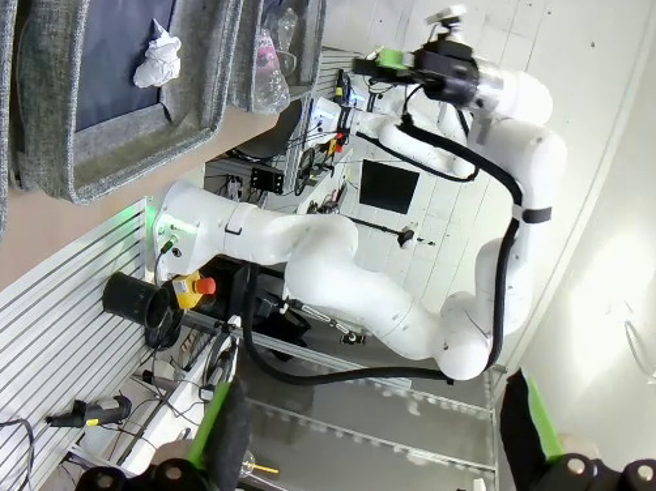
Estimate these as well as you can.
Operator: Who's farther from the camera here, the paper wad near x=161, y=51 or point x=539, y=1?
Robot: Point x=539, y=1.
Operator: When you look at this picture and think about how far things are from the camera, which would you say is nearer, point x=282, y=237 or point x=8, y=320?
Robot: Point x=8, y=320.
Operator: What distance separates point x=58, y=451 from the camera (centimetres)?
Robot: 71.2 cm.
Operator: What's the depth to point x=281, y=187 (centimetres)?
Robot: 201.7 cm.
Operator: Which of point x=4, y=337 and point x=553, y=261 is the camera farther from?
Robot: Point x=553, y=261.
